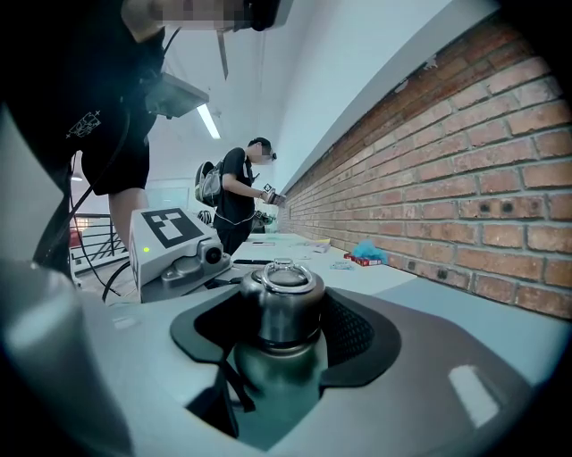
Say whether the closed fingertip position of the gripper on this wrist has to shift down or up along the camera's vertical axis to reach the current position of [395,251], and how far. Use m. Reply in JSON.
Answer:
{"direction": "down", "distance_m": 0.039}

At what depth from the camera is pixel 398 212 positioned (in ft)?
1.280

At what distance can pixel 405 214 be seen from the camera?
362 millimetres

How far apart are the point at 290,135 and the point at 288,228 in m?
1.516

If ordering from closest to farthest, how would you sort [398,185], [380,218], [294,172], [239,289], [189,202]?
1. [239,289]
2. [398,185]
3. [380,218]
4. [294,172]
5. [189,202]

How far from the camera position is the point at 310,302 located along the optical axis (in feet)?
0.245

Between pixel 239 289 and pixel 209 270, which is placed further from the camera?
pixel 209 270

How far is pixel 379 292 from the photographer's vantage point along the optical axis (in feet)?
0.904

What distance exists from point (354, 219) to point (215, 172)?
1037 mm

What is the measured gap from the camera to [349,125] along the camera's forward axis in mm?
544

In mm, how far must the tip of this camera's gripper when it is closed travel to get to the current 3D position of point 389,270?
465

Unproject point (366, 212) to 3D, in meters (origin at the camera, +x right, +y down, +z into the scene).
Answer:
(0.369, -0.059, 0.552)

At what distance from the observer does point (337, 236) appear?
2.651 ft

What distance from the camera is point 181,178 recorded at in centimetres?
324.5

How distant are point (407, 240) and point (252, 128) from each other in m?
3.661

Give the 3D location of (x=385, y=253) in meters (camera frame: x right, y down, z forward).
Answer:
(0.387, 0.106, 0.442)

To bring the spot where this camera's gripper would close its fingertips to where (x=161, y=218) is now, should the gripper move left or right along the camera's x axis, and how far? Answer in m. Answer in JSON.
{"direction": "left", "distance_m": 0.120}

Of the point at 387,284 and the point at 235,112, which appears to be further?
the point at 235,112

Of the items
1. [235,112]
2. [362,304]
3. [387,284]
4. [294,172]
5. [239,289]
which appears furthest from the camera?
[235,112]

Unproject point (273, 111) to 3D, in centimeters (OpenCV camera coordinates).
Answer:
(-25.9, -234.2, 222.3)

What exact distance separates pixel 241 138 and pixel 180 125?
1.603 meters

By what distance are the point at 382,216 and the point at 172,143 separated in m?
4.816

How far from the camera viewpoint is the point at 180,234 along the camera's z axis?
0.113 m

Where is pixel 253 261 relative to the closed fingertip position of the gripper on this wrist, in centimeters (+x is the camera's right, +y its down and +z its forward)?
(-11.7, 8.6, 38.9)

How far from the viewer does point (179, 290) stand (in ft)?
0.307

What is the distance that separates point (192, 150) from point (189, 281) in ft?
14.939
